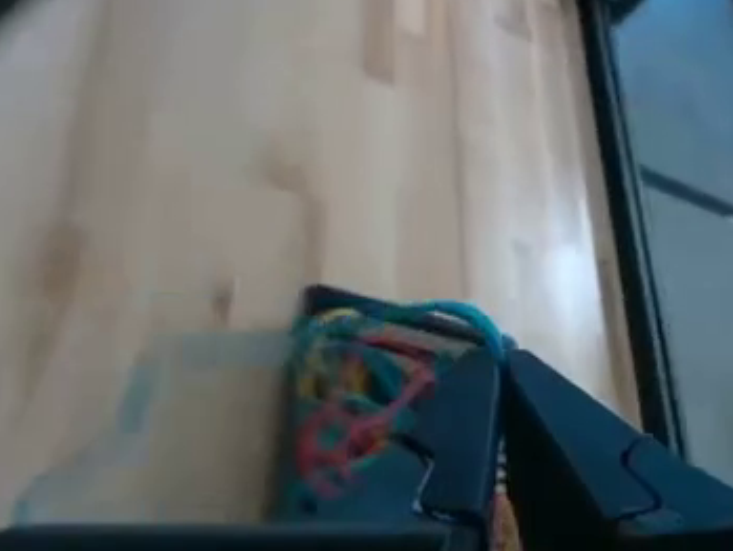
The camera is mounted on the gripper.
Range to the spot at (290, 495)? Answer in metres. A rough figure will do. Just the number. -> 0.29
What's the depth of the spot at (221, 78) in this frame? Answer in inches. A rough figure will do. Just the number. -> 15
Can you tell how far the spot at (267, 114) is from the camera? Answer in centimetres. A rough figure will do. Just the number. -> 38
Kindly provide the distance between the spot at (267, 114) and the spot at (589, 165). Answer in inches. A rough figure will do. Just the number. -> 10
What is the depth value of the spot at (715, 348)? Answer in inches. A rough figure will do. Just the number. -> 76
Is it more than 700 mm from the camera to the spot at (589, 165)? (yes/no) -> no
